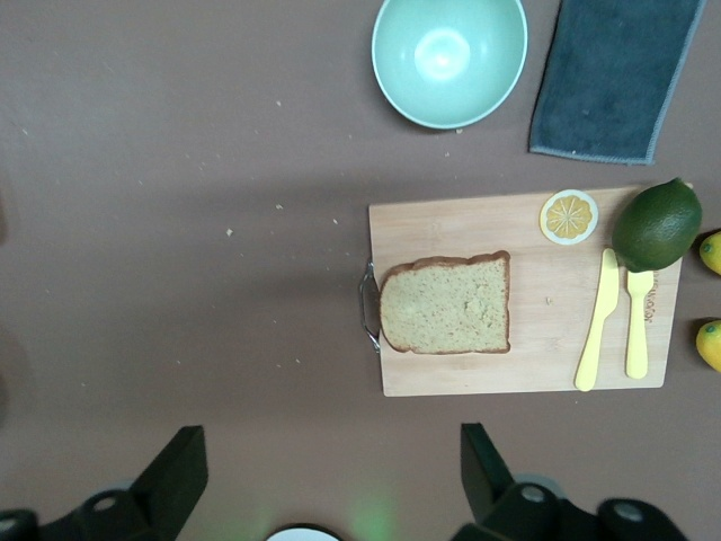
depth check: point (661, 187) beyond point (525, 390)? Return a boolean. False
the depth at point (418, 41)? 16.0in.
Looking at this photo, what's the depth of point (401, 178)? 18.2in.
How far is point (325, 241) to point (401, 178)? 4.3in.
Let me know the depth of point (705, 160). 17.0in.
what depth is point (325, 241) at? 19.3in.
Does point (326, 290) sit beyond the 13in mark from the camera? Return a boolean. True
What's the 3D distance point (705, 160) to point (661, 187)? 3.3in.
